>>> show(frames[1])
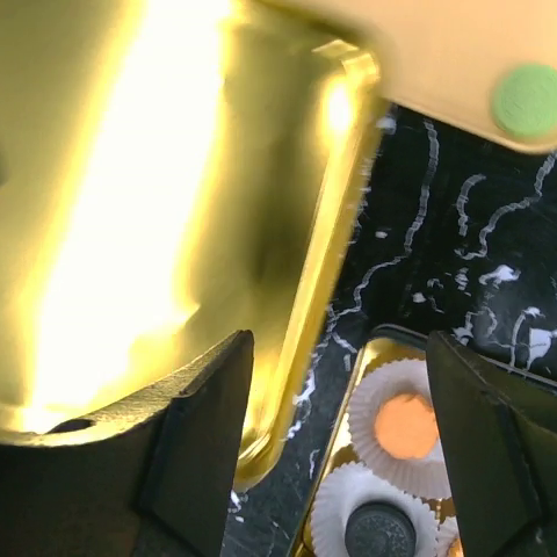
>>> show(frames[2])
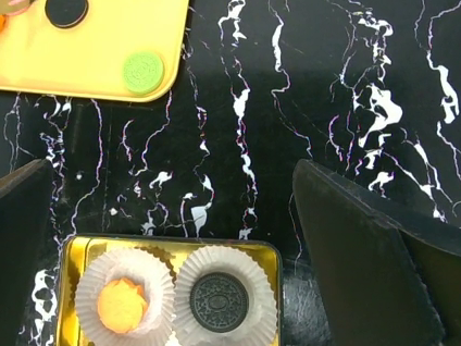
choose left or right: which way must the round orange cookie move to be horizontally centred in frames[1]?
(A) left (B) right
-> (A)
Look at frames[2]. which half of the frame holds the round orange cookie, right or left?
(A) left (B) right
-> (A)
